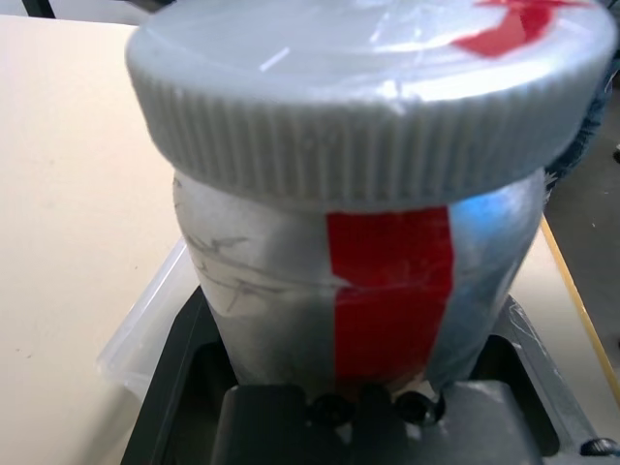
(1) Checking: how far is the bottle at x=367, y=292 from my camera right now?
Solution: 59 millimetres
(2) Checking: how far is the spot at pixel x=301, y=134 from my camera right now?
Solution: 48 millimetres
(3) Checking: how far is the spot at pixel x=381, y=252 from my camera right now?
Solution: 57 millimetres
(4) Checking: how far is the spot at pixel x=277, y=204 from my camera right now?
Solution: 56 millimetres
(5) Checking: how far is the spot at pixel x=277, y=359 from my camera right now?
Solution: 71 millimetres
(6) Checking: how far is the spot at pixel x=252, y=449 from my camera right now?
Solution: 57 millimetres
